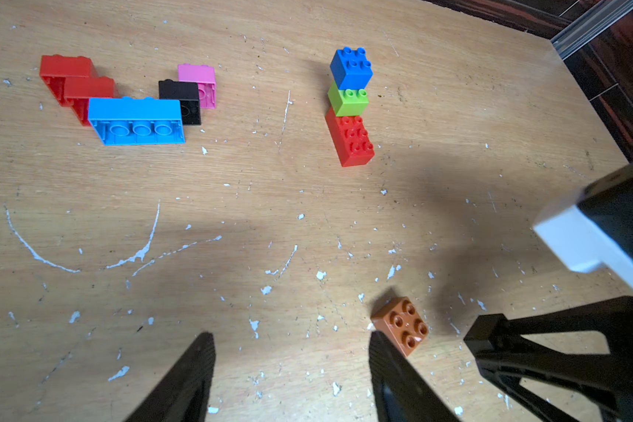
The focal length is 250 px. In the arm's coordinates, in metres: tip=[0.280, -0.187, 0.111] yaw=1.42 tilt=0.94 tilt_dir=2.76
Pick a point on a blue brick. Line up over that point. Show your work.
Blue brick: pixel (126, 120)
Going straight down, the gripper lands at: (243, 335)
Error right in the picture ≈ -0.105 m
Error up in the picture ≈ 0.140 m
Picture right, in the arm's axes = (cos(yaw), sin(yaw)) = (cos(1.42), sin(1.42)) = (0.150, 0.989)
Picture up, in the arm's axes = (-sin(yaw), cos(yaw)) = (-0.989, 0.150)
Move = error right × picture right + error up × picture up = -0.105 × (0.150, 0.989) + 0.140 × (-0.989, 0.150) = (-0.154, -0.083) m
Target = tip + move = (0.280, -0.187) + (-0.154, -0.083) = (0.126, -0.270) m
Length of the move = √((-0.154)² + (-0.083)²) = 0.175 m
Lined up already (within 0.02 m)? 0.175 ≥ 0.02, so no
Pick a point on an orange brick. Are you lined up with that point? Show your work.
Orange brick: pixel (397, 319)
Going straight down, the gripper lands at: (243, 335)
Error right in the picture ≈ 0.122 m
Error up in the picture ≈ 0.010 m
Picture right, in the arm's axes = (cos(yaw), sin(yaw)) = (cos(1.42), sin(1.42)) = (0.150, 0.989)
Picture up, in the arm's axes = (-sin(yaw), cos(yaw)) = (-0.989, 0.150)
Move = error right × picture right + error up × picture up = 0.122 × (0.150, 0.989) + 0.010 × (-0.989, 0.150) = (0.008, 0.122) m
Target = tip + move = (0.280, -0.187) + (0.008, 0.122) = (0.288, -0.065) m
Length of the move = √(0.008² + 0.122²) = 0.122 m
Lined up (within 0.02 m)? 0.122 ≥ 0.02, so no
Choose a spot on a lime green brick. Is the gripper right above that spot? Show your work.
Lime green brick: pixel (350, 101)
Going straight down, the gripper lands at: (243, 335)
Error right in the picture ≈ 0.088 m
Error up in the picture ≈ 0.199 m
Picture right, in the arm's axes = (cos(yaw), sin(yaw)) = (cos(1.42), sin(1.42)) = (0.150, 0.989)
Picture up, in the arm's axes = (-sin(yaw), cos(yaw)) = (-0.989, 0.150)
Move = error right × picture right + error up × picture up = 0.088 × (0.150, 0.989) + 0.199 × (-0.989, 0.150) = (-0.184, 0.117) m
Target = tip + move = (0.280, -0.187) + (-0.184, 0.117) = (0.096, -0.070) m
Length of the move = √((-0.184)² + 0.117²) = 0.218 m
Lined up (within 0.02 m)? 0.218 ≥ 0.02, so no
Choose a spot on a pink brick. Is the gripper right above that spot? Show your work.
Pink brick: pixel (194, 74)
Going straight down, the gripper lands at: (243, 335)
Error right in the picture ≈ -0.063 m
Error up in the picture ≈ 0.197 m
Picture right, in the arm's axes = (cos(yaw), sin(yaw)) = (cos(1.42), sin(1.42)) = (0.150, 0.989)
Picture up, in the arm's axes = (-sin(yaw), cos(yaw)) = (-0.989, 0.150)
Move = error right × picture right + error up × picture up = -0.063 × (0.150, 0.989) + 0.197 × (-0.989, 0.150) = (-0.204, -0.033) m
Target = tip + move = (0.280, -0.187) + (-0.204, -0.033) = (0.076, -0.220) m
Length of the move = √((-0.204)² + (-0.033)²) = 0.207 m
Lined up (within 0.02 m)? 0.207 ≥ 0.02, so no
